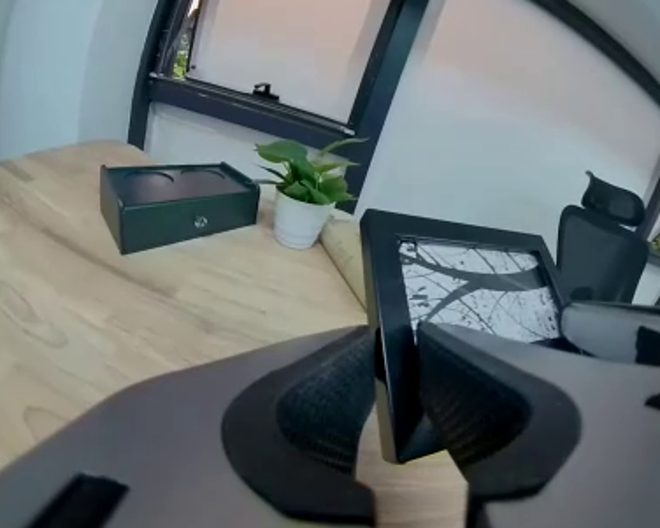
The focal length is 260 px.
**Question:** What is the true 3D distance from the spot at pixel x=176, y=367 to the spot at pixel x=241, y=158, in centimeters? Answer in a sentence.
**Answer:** The Euclidean distance from the spot at pixel x=176, y=367 to the spot at pixel x=241, y=158 measures 90.3 centimetres.

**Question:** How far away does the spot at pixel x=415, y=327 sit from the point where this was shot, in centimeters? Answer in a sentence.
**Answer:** The distance between the lens and the spot at pixel x=415, y=327 is 12.2 centimetres.

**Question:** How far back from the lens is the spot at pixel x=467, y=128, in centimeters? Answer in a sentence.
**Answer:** Along the camera's viewing axis, the spot at pixel x=467, y=128 is 82.0 centimetres out.

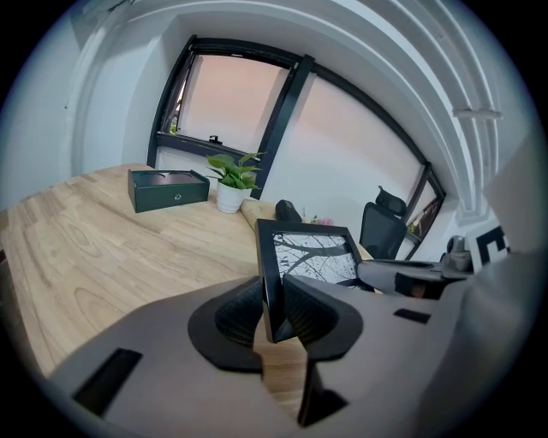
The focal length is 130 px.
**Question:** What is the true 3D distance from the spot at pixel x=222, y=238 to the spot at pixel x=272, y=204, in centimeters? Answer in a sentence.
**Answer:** The Euclidean distance from the spot at pixel x=222, y=238 to the spot at pixel x=272, y=204 measures 26.4 centimetres.

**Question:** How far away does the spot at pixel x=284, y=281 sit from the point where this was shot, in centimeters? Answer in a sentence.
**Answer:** The distance between the lens and the spot at pixel x=284, y=281 is 9.9 centimetres.

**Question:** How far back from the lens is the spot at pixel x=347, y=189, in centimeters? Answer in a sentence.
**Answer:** Along the camera's viewing axis, the spot at pixel x=347, y=189 is 102.7 centimetres out.

